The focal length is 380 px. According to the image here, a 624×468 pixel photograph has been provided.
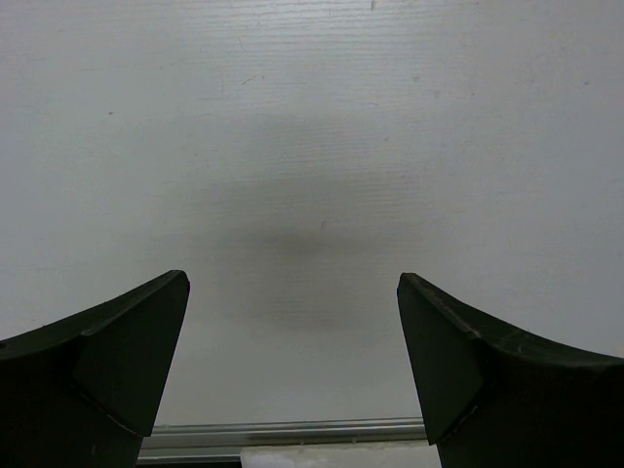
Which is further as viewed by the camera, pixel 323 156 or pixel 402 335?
pixel 402 335

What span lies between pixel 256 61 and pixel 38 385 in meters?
0.233

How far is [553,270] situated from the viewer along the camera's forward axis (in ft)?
1.012

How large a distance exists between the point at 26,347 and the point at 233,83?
0.222m

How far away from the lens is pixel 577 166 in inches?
10.90

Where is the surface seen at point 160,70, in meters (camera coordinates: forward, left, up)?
(0.255, 0.097, 0.112)

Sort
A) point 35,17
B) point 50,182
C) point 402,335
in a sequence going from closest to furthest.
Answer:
point 35,17
point 50,182
point 402,335

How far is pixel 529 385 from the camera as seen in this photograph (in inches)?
2.41

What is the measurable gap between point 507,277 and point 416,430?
0.180 metres

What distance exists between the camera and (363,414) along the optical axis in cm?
36.9

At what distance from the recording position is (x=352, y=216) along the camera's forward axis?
293 mm

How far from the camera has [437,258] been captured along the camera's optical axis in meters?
0.305

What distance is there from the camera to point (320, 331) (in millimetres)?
332

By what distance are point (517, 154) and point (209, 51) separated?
0.226 meters

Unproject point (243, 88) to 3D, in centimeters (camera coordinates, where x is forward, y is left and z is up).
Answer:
(25.9, 4.2, 10.1)

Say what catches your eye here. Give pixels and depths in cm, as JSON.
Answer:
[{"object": "metal rail", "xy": [283, 433], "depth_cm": 37.9}]

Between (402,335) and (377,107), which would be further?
(402,335)

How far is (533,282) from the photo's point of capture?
313 millimetres
